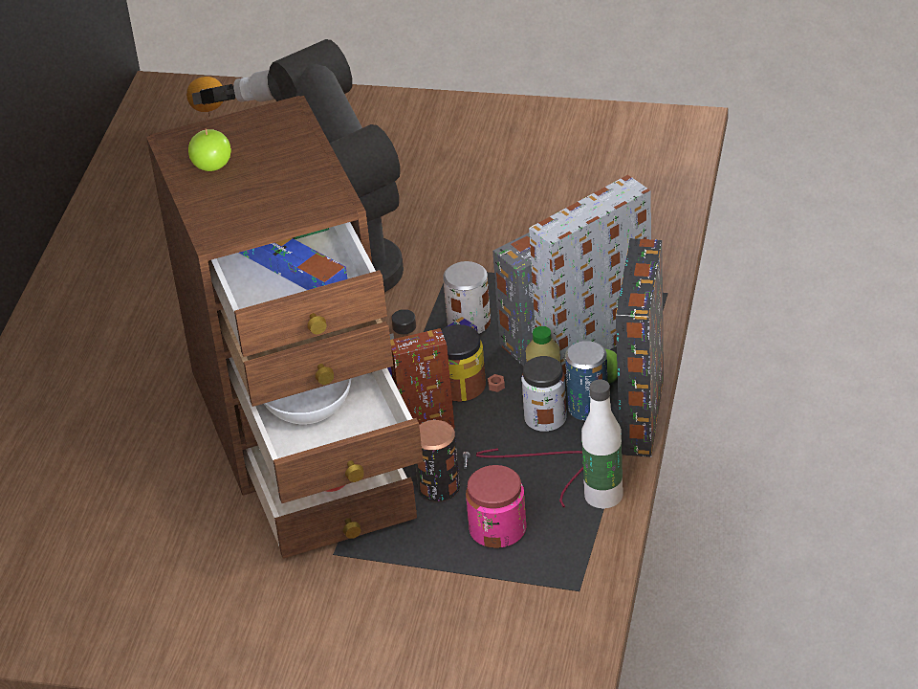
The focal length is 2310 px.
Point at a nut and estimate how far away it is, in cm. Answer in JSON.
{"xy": [495, 380], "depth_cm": 381.8}
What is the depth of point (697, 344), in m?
5.039
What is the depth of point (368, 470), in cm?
337.3
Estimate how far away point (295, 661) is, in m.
3.402
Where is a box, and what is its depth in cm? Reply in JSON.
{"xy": [297, 263], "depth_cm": 339.9}
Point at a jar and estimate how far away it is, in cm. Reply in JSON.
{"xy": [495, 506], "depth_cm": 348.0}
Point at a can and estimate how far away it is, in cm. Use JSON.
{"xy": [467, 294], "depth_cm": 384.5}
